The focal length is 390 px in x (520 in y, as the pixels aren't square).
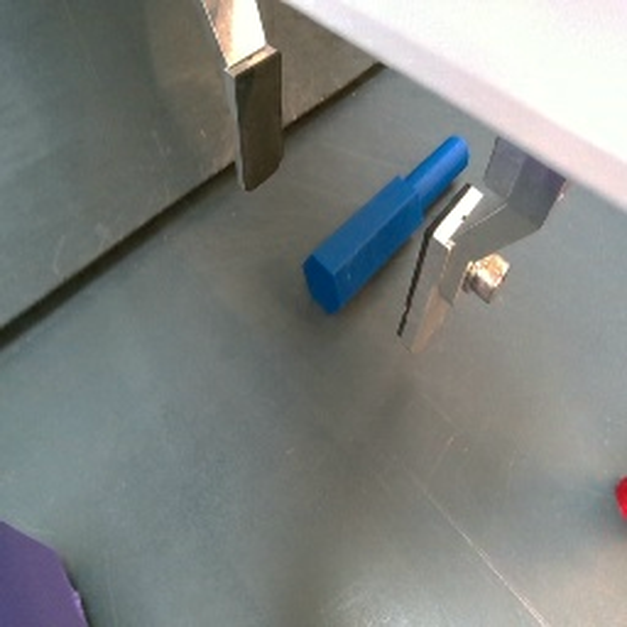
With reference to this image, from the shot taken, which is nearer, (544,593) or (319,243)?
(544,593)

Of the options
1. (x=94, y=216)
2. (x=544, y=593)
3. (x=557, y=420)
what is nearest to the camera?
(x=544, y=593)

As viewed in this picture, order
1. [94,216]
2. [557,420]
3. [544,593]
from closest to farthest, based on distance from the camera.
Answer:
1. [544,593]
2. [557,420]
3. [94,216]

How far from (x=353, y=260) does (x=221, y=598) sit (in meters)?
0.099

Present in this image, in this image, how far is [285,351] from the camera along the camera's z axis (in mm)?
154

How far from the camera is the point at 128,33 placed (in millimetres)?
167

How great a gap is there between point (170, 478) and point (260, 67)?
0.387 feet

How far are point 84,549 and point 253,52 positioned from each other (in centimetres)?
14.1

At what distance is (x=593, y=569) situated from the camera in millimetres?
119

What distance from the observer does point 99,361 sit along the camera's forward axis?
0.151 meters

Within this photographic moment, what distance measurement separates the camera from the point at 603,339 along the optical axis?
0.521 feet

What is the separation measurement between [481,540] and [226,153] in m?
0.167

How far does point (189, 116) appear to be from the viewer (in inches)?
7.19

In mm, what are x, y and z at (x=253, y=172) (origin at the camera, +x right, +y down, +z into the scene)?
(-23, -47, 168)

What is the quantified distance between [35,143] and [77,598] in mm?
127

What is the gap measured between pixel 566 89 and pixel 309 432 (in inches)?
4.16

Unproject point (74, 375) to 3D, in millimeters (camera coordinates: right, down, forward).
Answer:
(-90, 17, 148)

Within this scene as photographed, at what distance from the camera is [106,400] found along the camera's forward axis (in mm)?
143

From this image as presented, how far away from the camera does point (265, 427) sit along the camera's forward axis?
0.139m

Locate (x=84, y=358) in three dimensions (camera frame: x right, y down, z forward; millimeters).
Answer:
(-88, 13, 151)

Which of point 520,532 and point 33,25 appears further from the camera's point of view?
point 33,25

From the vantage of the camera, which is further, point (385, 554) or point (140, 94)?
point (140, 94)

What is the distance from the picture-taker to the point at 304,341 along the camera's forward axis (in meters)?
0.156
